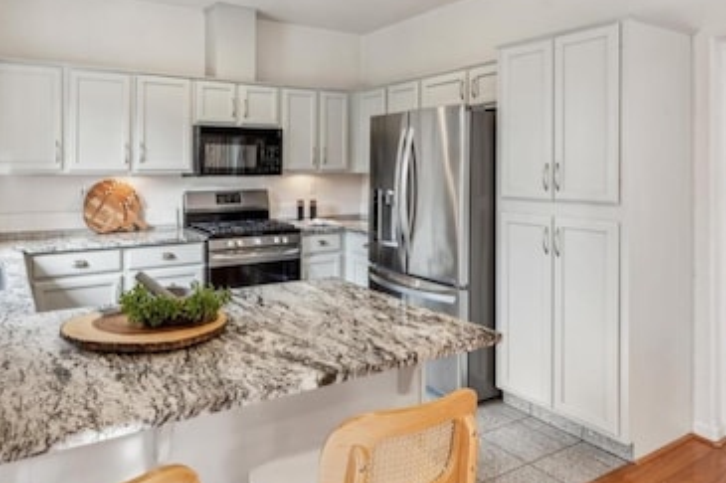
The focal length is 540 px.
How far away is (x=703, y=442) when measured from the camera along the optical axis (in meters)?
3.19

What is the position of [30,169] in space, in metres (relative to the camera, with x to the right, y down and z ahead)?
(-2.23, -0.48, 3.38)

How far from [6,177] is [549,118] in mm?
3617

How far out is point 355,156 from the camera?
15.8 ft

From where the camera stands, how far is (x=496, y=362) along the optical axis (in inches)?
141

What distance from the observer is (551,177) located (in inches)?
121

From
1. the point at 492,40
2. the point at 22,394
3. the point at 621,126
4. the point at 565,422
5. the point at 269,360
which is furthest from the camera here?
the point at 492,40

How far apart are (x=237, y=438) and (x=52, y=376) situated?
0.56m

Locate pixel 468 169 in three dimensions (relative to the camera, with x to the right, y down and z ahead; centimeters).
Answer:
(63, -45, 334)

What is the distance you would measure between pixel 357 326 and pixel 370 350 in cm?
22

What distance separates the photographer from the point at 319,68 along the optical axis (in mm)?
4960

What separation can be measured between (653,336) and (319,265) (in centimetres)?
234

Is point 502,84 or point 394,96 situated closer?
point 502,84

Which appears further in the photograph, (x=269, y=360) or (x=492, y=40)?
(x=492, y=40)

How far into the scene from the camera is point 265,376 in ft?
4.32

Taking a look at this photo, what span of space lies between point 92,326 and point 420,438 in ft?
3.17

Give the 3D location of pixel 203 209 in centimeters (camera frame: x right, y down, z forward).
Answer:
(-133, -27, 436)

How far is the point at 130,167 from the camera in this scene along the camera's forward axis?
374cm

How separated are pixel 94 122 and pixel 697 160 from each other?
3752mm

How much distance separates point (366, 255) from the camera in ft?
14.1

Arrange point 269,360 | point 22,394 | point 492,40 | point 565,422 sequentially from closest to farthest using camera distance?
point 22,394 < point 269,360 < point 565,422 < point 492,40

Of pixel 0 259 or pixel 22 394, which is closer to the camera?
pixel 22 394

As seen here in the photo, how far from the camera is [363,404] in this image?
1.83 meters
